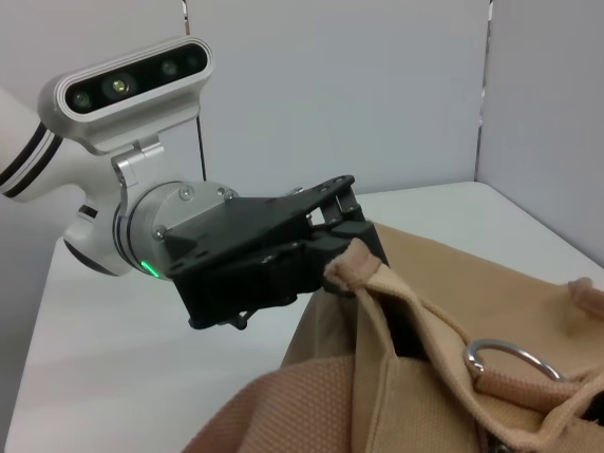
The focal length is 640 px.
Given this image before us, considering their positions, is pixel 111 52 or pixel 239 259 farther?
pixel 111 52

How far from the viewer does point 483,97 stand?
35.84 inches

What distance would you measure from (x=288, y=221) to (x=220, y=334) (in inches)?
15.00

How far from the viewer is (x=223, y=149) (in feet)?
2.81

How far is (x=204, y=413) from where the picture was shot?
1.718ft

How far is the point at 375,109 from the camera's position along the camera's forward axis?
0.88 m

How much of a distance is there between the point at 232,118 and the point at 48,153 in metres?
0.42

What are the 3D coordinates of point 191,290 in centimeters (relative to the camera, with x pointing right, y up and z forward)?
(-4.3, -2.5, 25.3)

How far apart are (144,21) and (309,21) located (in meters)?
0.20

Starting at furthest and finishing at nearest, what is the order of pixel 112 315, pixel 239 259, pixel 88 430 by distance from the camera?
pixel 112 315
pixel 88 430
pixel 239 259

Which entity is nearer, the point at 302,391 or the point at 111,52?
the point at 302,391

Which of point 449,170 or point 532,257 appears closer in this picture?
point 532,257

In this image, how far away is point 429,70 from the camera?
34.49 inches

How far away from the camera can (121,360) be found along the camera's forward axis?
1.941 ft

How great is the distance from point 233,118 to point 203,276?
616mm

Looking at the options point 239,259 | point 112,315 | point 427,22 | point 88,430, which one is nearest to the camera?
point 239,259

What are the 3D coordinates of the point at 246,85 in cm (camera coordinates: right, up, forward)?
(-7.1, 18.3, 82.8)

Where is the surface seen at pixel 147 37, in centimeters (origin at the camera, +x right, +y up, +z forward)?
(-18.5, 22.7, 77.7)

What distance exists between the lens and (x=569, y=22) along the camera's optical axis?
2.338 ft

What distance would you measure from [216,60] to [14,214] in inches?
12.63

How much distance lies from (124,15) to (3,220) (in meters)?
0.30

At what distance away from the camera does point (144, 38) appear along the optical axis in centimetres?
77.7

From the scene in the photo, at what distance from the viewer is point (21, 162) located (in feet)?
1.44
